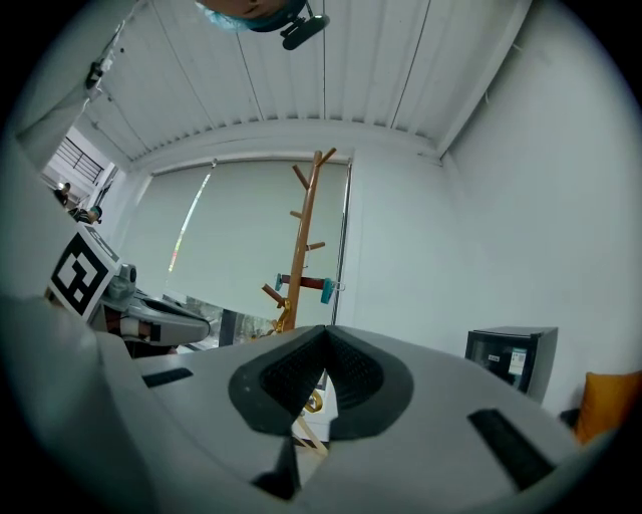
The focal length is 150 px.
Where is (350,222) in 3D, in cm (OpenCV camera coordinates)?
(19.7, -21.3, 109.4)

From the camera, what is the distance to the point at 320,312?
112.4 centimetres

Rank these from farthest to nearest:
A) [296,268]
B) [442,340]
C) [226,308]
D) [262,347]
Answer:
[226,308]
[442,340]
[296,268]
[262,347]

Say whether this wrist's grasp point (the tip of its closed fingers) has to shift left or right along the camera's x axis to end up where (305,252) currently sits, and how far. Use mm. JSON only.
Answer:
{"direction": "left", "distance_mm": 47}

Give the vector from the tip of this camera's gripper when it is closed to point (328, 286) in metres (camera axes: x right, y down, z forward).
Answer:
(0.018, 0.030, 0.245)

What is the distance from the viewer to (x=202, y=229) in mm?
1362

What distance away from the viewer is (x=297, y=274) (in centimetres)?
41.6

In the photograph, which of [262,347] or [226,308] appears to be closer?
[262,347]

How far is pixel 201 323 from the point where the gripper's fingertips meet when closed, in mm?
145

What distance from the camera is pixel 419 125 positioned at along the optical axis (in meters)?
1.175

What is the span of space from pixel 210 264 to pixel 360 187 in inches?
60.77

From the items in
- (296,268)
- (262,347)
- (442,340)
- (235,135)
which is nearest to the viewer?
(262,347)

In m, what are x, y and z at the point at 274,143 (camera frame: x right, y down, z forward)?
(-0.549, -1.203, 1.432)

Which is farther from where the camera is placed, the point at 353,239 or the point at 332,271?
the point at 332,271

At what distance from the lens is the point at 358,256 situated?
1.018 m

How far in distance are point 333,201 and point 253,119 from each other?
1443 mm

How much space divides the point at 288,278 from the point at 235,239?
44.06 inches

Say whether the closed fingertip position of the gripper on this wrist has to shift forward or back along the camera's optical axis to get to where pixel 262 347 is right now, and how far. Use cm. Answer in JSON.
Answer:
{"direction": "back", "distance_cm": 3.9}

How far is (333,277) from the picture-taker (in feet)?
3.918

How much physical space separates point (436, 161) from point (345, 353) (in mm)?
2010

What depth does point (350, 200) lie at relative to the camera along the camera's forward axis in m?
1.151

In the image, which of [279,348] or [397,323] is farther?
[397,323]

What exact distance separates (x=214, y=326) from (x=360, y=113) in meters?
2.625

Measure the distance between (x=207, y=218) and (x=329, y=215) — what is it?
4.346 ft

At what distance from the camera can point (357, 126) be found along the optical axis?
1.303 m

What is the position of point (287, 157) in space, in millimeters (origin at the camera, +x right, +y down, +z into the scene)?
(-413, -1069, 1536)

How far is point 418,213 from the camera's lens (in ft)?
3.636
